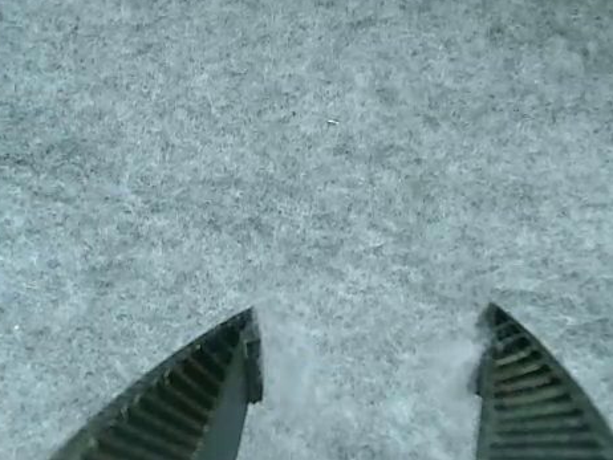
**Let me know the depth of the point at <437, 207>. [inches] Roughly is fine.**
roughly 7 in

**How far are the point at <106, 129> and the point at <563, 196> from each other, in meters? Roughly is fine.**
roughly 0.14 m

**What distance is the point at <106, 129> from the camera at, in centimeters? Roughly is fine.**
roughly 19 cm

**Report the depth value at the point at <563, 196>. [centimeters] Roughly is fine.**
roughly 19 cm

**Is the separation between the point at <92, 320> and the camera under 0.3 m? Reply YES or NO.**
YES

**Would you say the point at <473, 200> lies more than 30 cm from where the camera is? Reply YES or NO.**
NO

